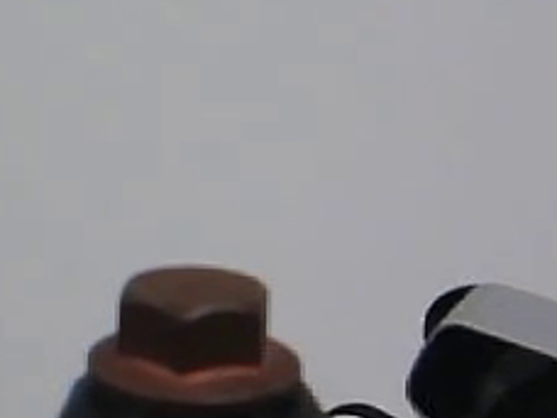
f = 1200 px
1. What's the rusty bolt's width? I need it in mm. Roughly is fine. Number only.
14
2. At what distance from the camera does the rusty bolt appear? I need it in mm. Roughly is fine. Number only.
107
